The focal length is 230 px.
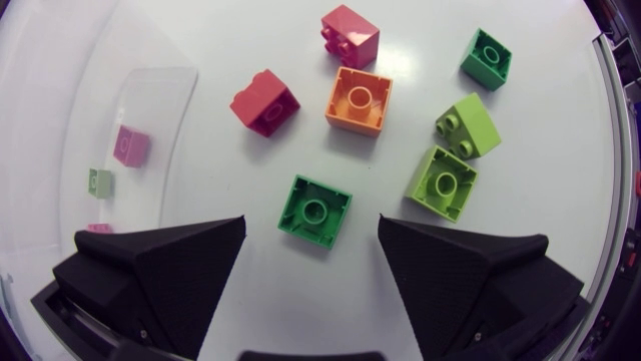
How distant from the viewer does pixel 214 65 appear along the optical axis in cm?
16.7

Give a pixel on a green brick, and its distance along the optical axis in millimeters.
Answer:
(314, 210), 127 millimeters

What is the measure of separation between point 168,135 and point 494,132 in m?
0.235

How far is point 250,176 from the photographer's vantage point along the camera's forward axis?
0.492 feet

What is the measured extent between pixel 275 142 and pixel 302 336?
143 mm

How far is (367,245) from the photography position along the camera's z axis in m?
0.132

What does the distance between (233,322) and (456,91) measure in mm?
241

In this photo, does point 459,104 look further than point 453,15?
No

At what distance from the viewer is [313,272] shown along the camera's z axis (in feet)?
0.446

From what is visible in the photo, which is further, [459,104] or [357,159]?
[357,159]

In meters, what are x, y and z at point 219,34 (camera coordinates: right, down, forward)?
(-0.083, -0.117, 0.170)

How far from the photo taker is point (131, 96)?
0.619ft

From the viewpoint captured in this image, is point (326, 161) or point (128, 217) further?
point (128, 217)

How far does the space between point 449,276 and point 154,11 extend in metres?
0.385

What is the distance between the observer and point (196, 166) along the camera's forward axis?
0.525ft

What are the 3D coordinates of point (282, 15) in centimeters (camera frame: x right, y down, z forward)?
(-2.3, -12.3, 15.9)

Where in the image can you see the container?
(159, 110)

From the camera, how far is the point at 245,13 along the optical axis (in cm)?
16.7

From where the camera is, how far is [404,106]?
13.5 cm
